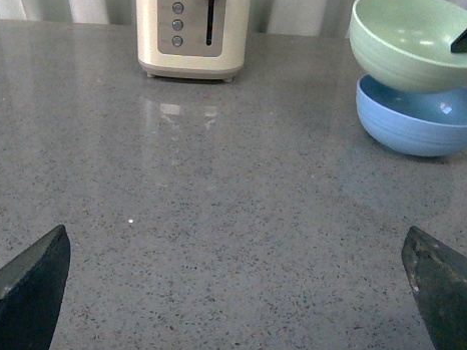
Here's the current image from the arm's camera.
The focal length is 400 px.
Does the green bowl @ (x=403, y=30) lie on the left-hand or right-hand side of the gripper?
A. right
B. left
A
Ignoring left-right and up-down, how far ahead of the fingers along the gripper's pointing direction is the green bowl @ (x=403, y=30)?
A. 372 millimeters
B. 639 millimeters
A
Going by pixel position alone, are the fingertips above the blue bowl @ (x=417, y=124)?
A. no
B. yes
A
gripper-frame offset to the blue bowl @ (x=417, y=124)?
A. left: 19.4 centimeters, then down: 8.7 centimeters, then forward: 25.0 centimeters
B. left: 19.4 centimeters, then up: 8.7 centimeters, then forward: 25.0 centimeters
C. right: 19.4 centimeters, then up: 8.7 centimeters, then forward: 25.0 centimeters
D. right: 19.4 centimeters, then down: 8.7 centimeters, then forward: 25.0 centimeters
D
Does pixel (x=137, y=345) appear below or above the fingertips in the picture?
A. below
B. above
A
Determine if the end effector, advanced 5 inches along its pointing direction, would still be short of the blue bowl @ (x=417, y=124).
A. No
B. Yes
B
